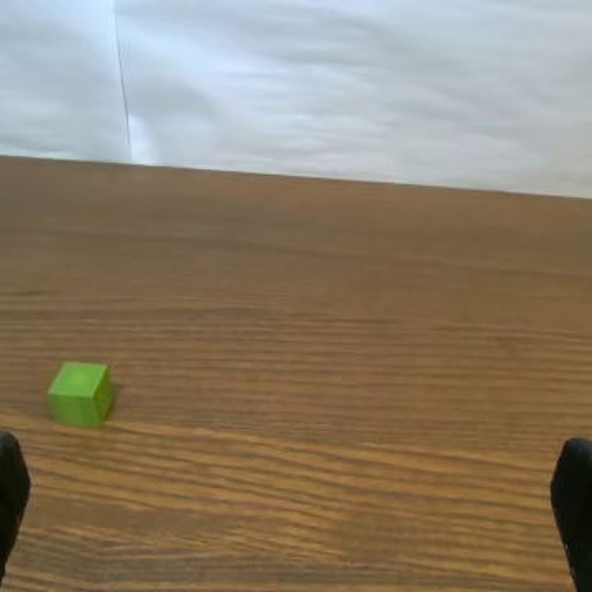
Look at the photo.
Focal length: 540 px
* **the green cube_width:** 3.7cm
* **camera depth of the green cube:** 31.3cm
